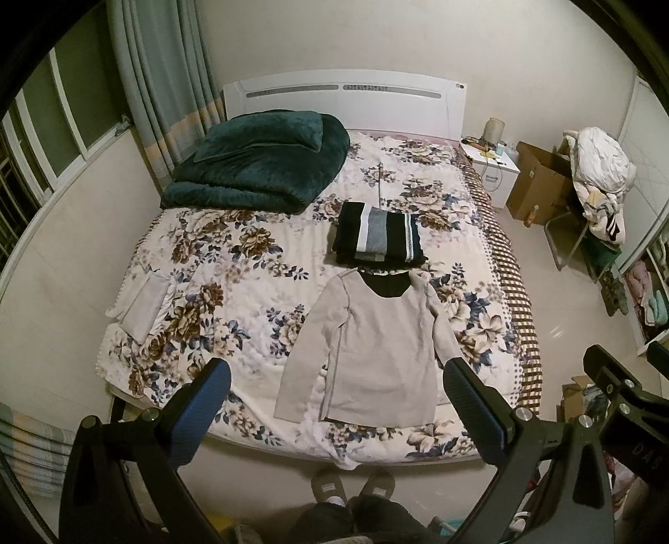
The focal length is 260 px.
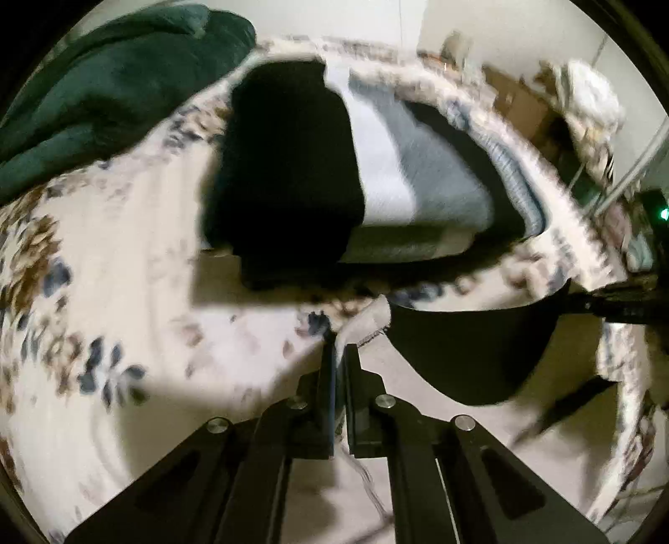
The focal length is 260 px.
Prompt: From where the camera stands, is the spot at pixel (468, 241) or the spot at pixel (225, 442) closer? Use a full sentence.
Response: Of the spot at pixel (468, 241) and the spot at pixel (225, 442), the camera is closer to the spot at pixel (225, 442).

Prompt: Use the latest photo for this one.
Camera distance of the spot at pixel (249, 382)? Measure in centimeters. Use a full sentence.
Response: The spot at pixel (249, 382) has a depth from the camera of 16.2 centimeters.

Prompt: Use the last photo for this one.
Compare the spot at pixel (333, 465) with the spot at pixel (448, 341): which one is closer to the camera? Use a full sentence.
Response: Of the spot at pixel (333, 465) and the spot at pixel (448, 341), the camera is closer to the spot at pixel (333, 465).

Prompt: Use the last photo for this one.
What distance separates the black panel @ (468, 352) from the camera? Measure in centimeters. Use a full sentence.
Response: The z-distance from the camera to the black panel @ (468, 352) is 18.9 centimeters.

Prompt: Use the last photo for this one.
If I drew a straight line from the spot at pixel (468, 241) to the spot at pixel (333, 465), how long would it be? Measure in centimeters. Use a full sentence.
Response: The segment joining the spot at pixel (468, 241) and the spot at pixel (333, 465) has a length of 18.8 centimeters.

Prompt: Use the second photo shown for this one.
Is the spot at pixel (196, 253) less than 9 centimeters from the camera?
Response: No.

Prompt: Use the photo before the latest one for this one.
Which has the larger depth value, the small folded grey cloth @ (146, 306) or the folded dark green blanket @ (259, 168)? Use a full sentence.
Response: Comparing how far the small folded grey cloth @ (146, 306) and the folded dark green blanket @ (259, 168) are from the camera, the farther is the folded dark green blanket.

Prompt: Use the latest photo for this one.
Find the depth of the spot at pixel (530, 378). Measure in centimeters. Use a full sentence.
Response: Relative to the camera, the spot at pixel (530, 378) sits at a depth of 18.1 centimeters.

